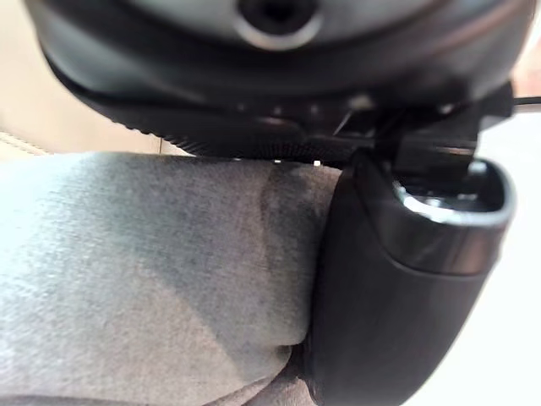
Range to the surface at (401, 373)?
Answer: around 61 millimetres
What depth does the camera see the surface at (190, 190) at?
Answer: around 63 millimetres
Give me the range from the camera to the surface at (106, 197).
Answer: around 61 millimetres
